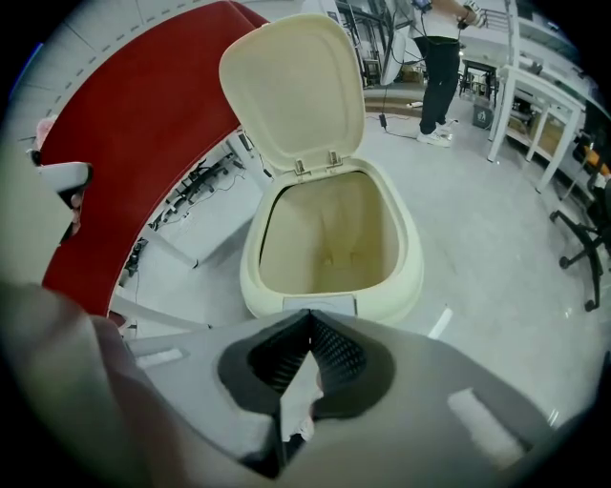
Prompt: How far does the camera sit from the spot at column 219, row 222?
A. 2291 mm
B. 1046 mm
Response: B. 1046 mm

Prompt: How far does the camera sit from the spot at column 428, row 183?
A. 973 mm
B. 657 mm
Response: B. 657 mm

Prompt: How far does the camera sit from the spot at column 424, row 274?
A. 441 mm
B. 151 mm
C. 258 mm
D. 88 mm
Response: A. 441 mm

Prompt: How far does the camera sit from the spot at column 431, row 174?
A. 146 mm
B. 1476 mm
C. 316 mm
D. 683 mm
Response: D. 683 mm

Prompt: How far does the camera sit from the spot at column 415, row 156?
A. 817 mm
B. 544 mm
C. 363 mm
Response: A. 817 mm

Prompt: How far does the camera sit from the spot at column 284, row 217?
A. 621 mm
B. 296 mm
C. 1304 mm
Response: B. 296 mm

